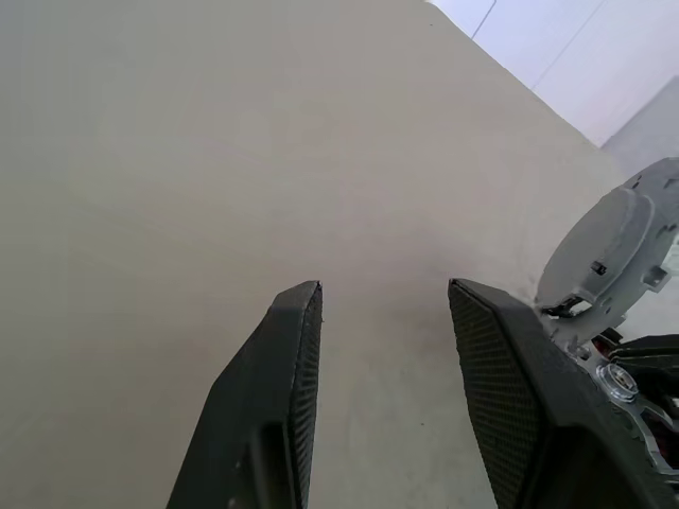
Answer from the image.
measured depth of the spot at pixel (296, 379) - 6.5 centimetres.
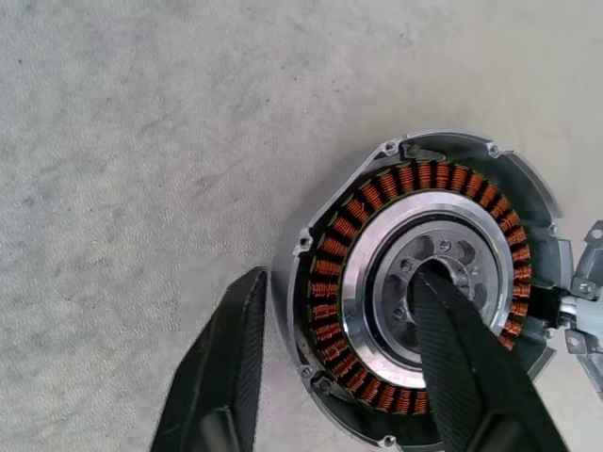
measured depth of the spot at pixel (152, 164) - 10.2 centimetres.
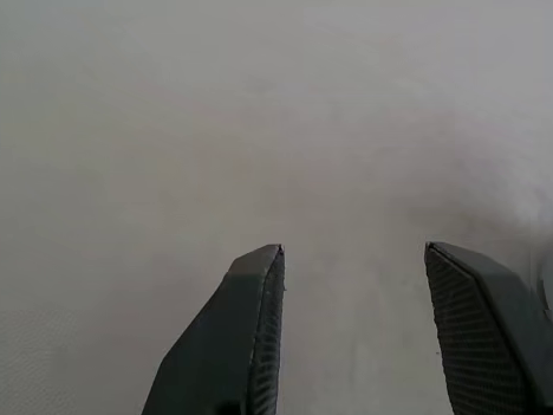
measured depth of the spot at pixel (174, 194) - 15.0 centimetres.
